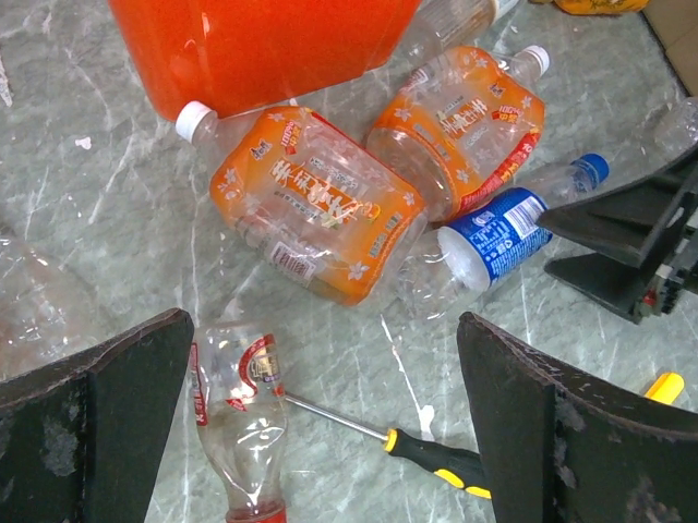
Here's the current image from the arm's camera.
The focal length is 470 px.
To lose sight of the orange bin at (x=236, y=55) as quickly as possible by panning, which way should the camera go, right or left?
right
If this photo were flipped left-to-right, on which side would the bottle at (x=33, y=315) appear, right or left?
right
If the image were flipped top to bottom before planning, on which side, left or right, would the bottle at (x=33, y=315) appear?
left
